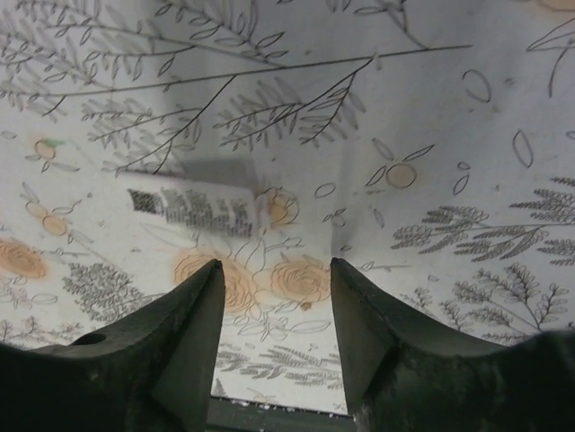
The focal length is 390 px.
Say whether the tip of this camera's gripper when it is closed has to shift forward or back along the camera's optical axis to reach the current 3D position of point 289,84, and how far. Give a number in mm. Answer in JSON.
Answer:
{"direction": "back", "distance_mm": 35}

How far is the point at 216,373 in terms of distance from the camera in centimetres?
22.9

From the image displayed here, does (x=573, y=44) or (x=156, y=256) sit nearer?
(x=573, y=44)

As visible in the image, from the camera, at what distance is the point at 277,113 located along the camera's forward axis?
12.1 cm

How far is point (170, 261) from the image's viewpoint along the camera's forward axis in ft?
0.57

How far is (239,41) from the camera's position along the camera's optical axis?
110 mm

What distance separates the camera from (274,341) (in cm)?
19.8

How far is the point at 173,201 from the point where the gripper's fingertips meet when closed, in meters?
0.05

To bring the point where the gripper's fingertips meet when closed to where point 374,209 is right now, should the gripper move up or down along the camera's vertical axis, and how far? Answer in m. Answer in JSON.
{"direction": "up", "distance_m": 0.022}

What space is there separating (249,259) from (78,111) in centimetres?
8.4

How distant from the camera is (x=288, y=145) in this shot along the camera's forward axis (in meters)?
0.13

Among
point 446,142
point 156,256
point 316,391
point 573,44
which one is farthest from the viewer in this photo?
point 316,391

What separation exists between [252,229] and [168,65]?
2.60 inches

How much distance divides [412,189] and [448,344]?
6.9cm

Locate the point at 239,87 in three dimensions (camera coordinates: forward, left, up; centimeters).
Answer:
(11.8, 1.5, 3.9)

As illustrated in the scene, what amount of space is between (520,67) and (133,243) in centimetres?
15.5

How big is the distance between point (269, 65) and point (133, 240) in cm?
10.1

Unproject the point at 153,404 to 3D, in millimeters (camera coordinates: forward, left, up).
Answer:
(67, 24, -33)

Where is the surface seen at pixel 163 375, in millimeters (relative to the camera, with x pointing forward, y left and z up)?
(72, 23, -30)

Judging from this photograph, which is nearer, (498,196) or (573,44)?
(573,44)

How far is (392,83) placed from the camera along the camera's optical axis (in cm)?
10.9

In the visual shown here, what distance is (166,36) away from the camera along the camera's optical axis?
11.2 centimetres

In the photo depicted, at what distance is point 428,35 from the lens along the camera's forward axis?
100 millimetres

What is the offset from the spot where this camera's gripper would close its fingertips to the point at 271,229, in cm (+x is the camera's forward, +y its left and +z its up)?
(0.2, 0.2, 1.5)

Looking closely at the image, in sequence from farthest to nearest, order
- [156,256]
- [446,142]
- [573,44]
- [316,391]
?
1. [316,391]
2. [156,256]
3. [446,142]
4. [573,44]

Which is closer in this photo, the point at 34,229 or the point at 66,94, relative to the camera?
the point at 66,94

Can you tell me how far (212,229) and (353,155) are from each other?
6.5 cm
